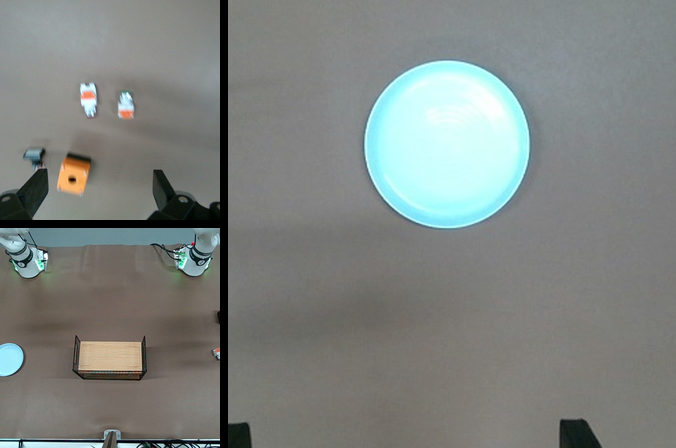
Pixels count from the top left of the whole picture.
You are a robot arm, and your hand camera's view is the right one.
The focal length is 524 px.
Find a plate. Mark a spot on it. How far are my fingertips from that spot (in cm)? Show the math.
Where the fingertips would meet: at (406, 431), depth ≈ 16.4 cm
Plate: at (450, 143), depth ≈ 59.8 cm
Forward = object depth − fingertip depth = 59.8 − 16.4 = 43.4 cm
Right of the fingertips ≈ 2.2 cm
Down from the fingertips ≈ -17.1 cm
Distance = √(forward² + right² + down²) = √(43.4² + 2.2² + (-17.1)²) = 46.7 cm
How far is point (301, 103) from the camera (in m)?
0.594
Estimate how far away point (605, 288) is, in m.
0.635
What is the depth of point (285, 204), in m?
0.616
